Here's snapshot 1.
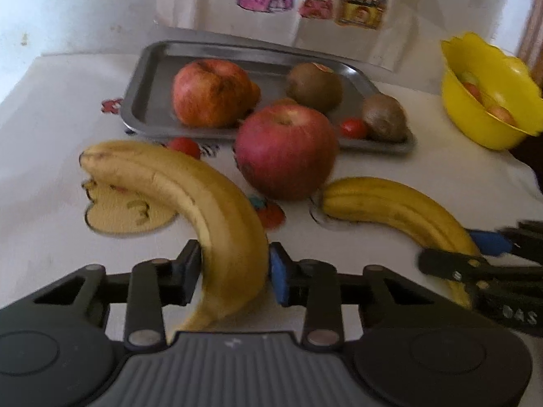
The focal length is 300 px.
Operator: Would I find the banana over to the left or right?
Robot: Left.
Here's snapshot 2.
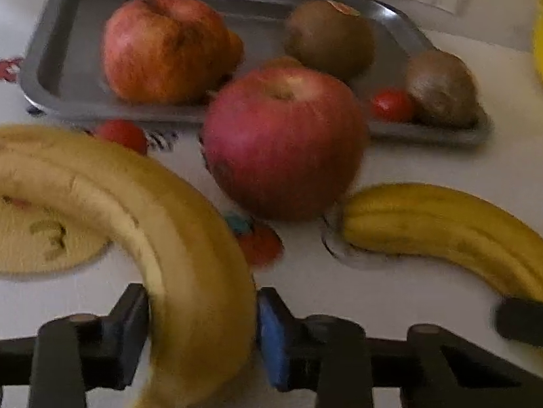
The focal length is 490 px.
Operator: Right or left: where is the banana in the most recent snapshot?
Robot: Left.
